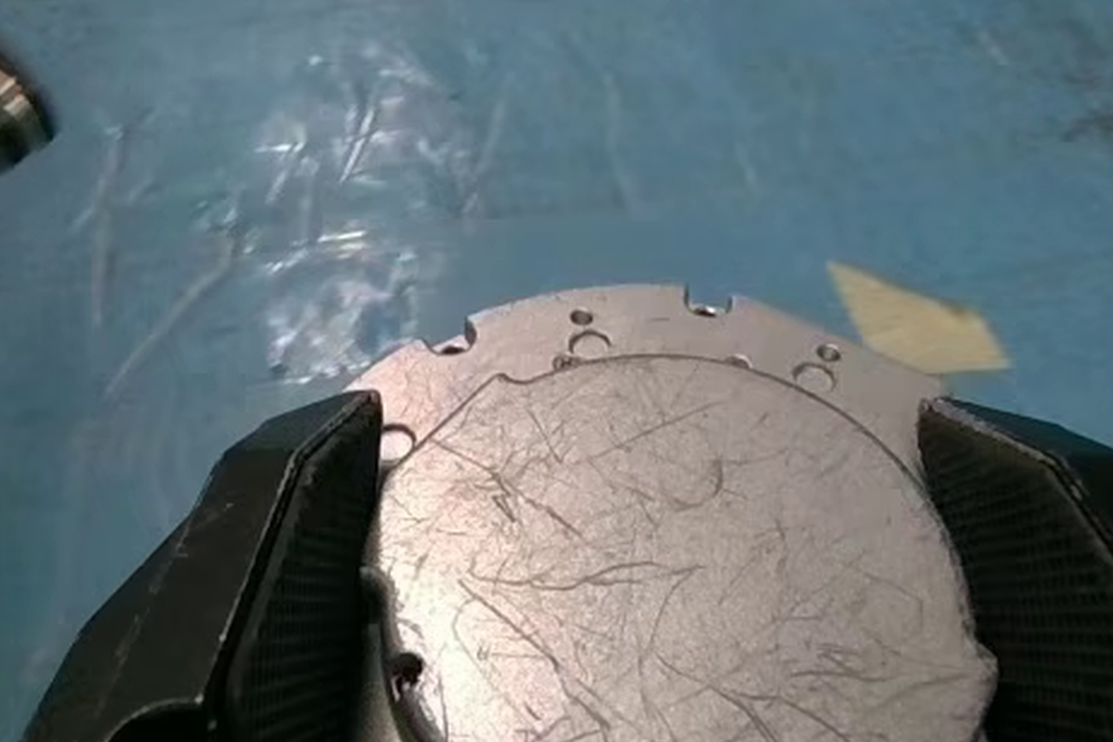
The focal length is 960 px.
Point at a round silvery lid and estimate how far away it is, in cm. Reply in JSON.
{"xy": [690, 670], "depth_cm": 7.9}
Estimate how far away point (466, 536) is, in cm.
9.1
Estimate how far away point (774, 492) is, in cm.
9.3
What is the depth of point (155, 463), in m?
0.155
